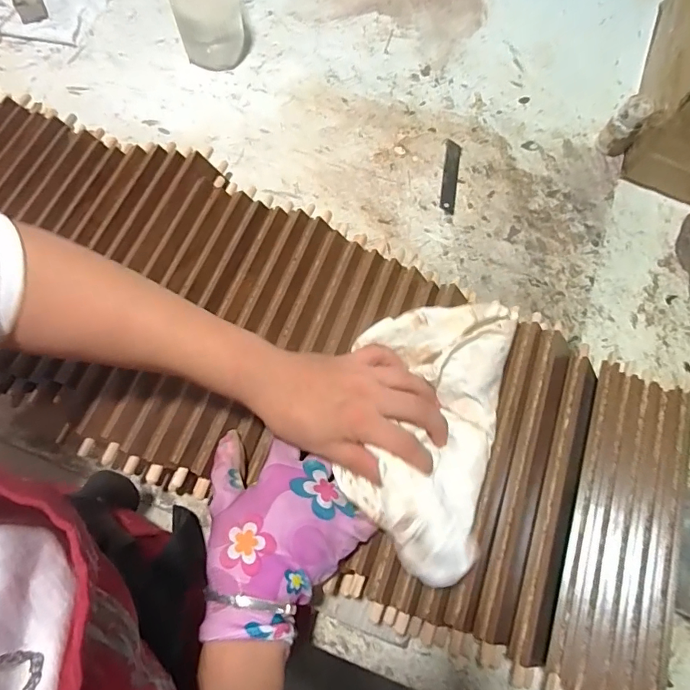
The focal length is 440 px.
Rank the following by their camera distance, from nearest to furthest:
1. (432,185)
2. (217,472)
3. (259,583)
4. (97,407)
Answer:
1. (259,583)
2. (217,472)
3. (97,407)
4. (432,185)

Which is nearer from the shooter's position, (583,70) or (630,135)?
(630,135)

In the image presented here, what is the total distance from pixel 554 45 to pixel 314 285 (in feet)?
1.593

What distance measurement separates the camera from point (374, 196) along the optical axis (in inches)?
19.67

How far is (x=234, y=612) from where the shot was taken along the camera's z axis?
27.9 centimetres

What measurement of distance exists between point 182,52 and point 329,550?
608mm

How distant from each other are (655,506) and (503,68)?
20.93 inches

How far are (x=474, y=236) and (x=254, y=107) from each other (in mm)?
307

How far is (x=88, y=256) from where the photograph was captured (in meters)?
0.293

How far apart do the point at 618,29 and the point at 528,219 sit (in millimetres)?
337

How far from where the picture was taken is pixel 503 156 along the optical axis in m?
0.525

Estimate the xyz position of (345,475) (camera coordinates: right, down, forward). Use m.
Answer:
(0.000, 0.097, 0.330)

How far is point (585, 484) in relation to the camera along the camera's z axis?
0.382 metres

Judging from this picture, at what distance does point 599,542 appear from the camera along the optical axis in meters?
0.366

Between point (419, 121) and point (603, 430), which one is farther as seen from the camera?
point (419, 121)

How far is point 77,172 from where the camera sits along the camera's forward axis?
44.9cm

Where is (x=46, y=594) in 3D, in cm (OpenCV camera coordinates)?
(-13.3, 11.1, 19.7)

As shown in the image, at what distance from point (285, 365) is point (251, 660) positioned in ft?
0.625

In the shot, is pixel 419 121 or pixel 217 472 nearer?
pixel 217 472

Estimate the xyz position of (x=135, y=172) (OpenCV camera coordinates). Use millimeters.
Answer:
(-212, -175, 449)

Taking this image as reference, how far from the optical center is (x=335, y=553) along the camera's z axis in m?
0.317

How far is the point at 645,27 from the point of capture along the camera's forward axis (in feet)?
1.940

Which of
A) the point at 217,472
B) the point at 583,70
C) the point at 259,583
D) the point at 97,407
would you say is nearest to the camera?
the point at 259,583
